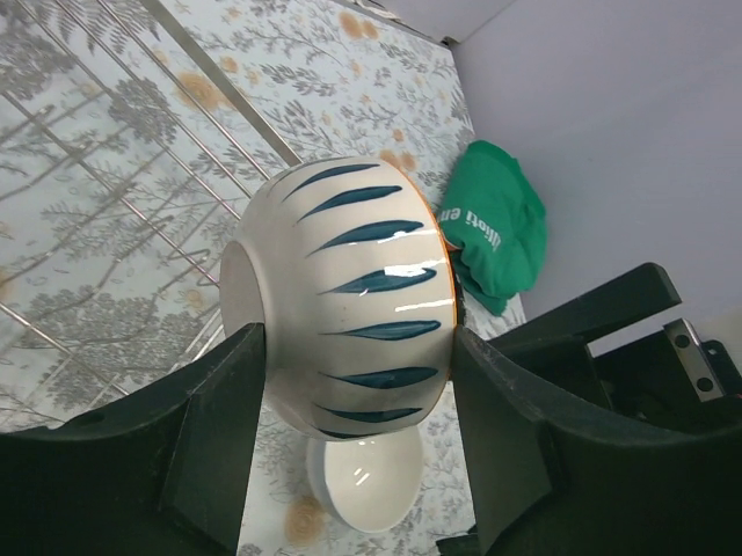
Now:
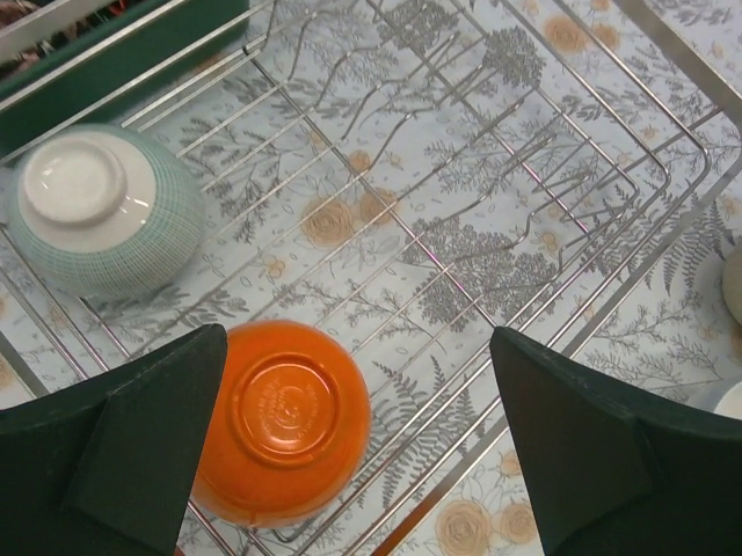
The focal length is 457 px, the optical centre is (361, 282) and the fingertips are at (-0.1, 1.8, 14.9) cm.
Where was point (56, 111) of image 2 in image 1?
out of view
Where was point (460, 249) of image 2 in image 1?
[97, 321]
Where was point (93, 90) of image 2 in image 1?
out of view
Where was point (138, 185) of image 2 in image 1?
out of view
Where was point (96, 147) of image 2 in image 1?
out of view
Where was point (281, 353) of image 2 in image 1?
out of view
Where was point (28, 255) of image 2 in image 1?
out of view
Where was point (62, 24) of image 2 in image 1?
out of view
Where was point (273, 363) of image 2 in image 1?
out of view
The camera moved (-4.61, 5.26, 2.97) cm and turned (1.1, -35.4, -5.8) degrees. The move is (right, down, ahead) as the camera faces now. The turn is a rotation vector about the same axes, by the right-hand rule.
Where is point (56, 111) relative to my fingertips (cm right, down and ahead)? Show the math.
Same point in image 1: out of view, so can't triangulate
Estimated depth ≈ 28.2 cm
Right of the camera ≈ -19.2 cm
Down from the camera ≈ -10.7 cm
From the fingertips = (right, down, depth) − fingertips = (-19.2, -10.7, 28.2) − (-0.1, 1.8, 14.9) = (-19.1, -12.5, 13.3) cm
Is that point where the fingertips would close? no
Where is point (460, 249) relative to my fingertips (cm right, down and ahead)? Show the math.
Same point in image 1: (97, 321)
Lens distortion: small
With the camera's turn undone = (97, 321) rotated by (-1.1, 35.4, 5.8) degrees = (401, 314)
Shift in y = 314 − 249 = 65 px
Pixels from centre = 314 − 282 = 32 px
Depth = (focal length × move down − pixels from centre × move ahead) ÷ shift = (457 × 5.26 − 32 × 2.97) ÷ 65 = (2403.82 − 95.04) ÷ 65 = 2308.78 ÷ 65 = 35.5 cm
Right of the camera = (x − centre x) × depth ÷ focal length = (460 − 361) × 35.5 ÷ 457 = 7.7 cm
Down from the camera = (y − centre y) × depth ÷ focal length = (249 − 282) × 35.5 ÷ 457 = -2.6 cm
From the fingertips = (right, down, depth) − fingertips = (7.7, -2.6, 35.5) − (-0.1, 1.8, 14.9) = (7.8, -4.4, 20.6) cm
Is that point where the fingertips would close? no
